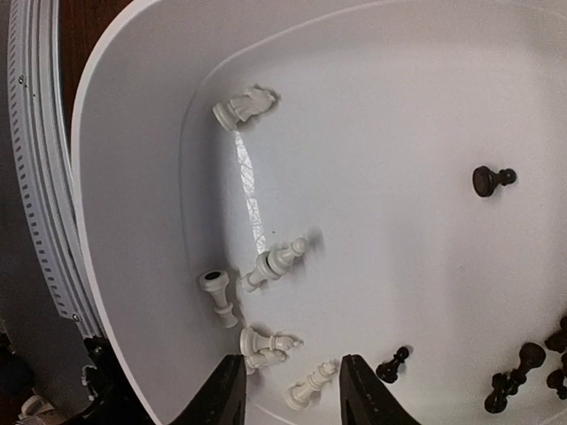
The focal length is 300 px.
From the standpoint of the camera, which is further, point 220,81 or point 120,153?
point 220,81

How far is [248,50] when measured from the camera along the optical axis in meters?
0.14

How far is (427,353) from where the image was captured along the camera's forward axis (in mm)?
164

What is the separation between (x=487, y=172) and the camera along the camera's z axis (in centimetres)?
12.7

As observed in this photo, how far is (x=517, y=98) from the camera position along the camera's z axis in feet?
0.39

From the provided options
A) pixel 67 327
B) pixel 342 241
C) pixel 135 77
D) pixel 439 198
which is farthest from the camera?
pixel 67 327

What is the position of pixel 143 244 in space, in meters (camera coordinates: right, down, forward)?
(-0.079, 0.019, 0.149)

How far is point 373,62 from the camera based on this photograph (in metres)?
0.14

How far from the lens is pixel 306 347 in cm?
18.6

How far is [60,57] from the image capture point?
20.1 cm

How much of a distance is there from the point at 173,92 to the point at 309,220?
0.331 feet

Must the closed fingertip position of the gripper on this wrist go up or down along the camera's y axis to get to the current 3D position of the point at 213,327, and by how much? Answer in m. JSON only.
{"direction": "down", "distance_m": 0.023}

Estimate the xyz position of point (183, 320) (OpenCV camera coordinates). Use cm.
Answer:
(-6.5, 6.9, 17.1)

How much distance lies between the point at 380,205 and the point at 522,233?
0.09m

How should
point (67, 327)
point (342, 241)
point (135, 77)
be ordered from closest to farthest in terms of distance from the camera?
point (135, 77)
point (342, 241)
point (67, 327)

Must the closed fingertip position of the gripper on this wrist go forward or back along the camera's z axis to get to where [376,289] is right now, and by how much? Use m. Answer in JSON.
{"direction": "forward", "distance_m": 0.072}

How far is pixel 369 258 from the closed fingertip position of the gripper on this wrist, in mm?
87

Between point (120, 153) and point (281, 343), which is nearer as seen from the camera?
point (120, 153)

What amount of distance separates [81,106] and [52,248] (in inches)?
9.50

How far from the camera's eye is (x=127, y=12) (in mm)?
87

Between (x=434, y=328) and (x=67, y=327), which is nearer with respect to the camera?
(x=434, y=328)

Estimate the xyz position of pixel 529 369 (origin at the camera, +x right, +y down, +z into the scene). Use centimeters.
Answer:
(15.7, 10.4, 13.2)

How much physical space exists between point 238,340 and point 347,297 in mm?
84

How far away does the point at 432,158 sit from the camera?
140 mm

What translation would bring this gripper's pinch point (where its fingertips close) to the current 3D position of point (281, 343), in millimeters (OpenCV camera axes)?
(-6, 32, 90)

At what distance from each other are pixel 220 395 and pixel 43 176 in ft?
0.98

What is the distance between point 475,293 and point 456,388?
0.256 feet
